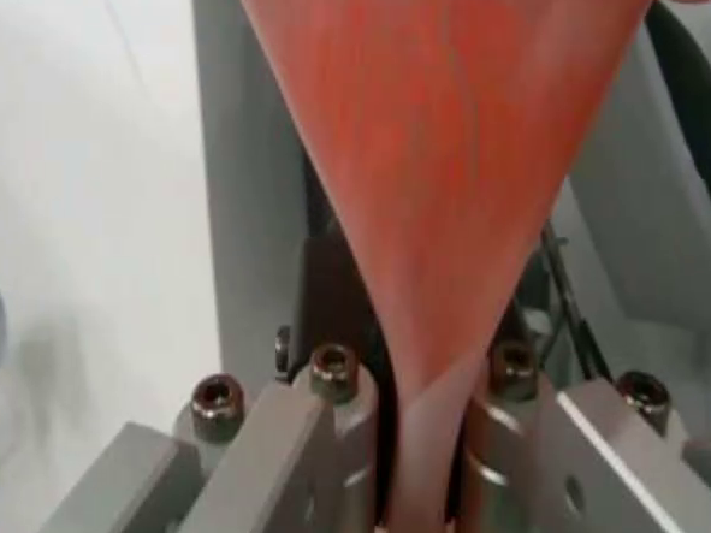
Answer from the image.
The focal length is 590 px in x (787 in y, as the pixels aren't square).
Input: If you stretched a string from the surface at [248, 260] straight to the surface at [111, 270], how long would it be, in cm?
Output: They're about 21 centimeters apart.
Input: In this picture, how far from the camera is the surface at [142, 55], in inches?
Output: The camera is 29 inches from the surface at [142, 55].
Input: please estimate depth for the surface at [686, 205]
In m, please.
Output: The camera is 1.39 meters from the surface at [686, 205].
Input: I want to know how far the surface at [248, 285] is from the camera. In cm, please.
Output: That's 78 centimeters.
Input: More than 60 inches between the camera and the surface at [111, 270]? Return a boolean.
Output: false
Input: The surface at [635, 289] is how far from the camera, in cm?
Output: Roughly 180 centimeters from the viewpoint.
